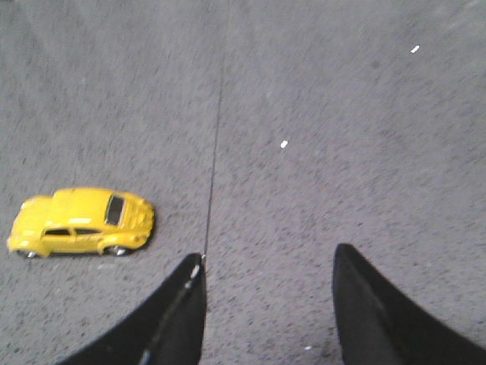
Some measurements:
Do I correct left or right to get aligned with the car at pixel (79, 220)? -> Left.
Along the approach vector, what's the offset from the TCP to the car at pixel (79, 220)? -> Around 165 mm.
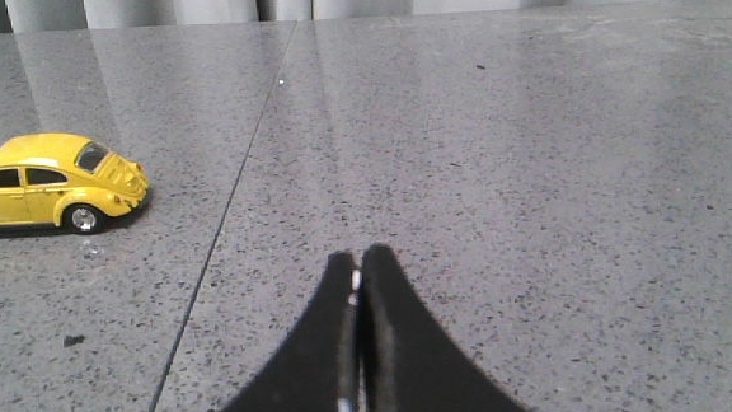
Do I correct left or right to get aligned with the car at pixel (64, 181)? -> Left.
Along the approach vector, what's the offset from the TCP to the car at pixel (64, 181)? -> Around 175 mm.
